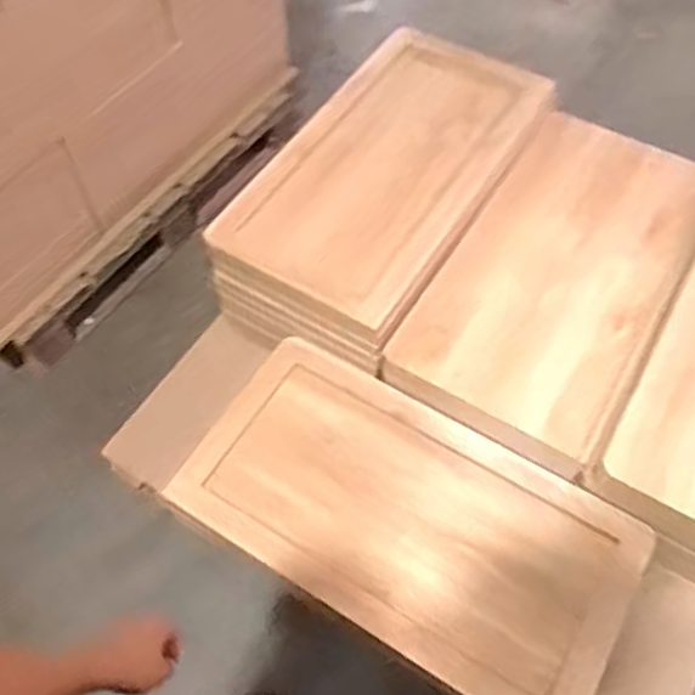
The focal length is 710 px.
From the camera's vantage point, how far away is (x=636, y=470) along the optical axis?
3.677 feet

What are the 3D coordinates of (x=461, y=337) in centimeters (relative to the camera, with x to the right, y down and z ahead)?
(20.0, -1.8, 124.9)

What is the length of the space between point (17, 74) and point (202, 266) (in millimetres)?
640

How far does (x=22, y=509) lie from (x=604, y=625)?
1.213m

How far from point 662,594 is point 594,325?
1.512 ft

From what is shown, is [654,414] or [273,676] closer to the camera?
[654,414]

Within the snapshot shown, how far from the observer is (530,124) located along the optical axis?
140.7cm

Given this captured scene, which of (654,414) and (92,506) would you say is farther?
(92,506)

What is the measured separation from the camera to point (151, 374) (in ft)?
5.527

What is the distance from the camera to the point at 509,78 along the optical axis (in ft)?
4.909

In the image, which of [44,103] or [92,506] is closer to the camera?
[44,103]

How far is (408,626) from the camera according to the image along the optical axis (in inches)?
43.96

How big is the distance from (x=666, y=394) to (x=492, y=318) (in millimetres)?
309

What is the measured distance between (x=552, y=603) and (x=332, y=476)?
1.349 ft

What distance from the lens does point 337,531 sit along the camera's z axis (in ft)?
3.917

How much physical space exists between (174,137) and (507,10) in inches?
46.38

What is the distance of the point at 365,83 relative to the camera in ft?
4.972

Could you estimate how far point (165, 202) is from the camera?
1730mm

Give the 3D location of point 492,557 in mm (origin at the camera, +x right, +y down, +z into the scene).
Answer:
(241, 348, 1181)

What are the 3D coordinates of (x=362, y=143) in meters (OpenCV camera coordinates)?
(0.030, -0.408, 1.425)

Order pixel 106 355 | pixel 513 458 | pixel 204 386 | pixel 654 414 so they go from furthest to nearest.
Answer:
pixel 106 355 > pixel 204 386 > pixel 513 458 > pixel 654 414

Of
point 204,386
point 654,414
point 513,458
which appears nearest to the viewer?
point 654,414

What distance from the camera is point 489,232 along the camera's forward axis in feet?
4.519
